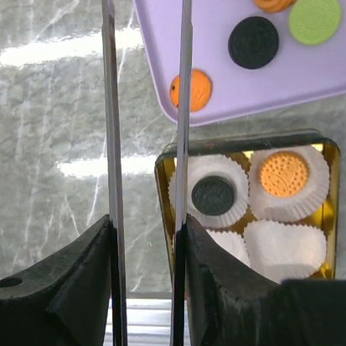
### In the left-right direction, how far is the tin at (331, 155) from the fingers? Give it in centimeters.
Right by 16.2 centimetres

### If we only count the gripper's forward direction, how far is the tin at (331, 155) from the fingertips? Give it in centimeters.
13.4 centimetres

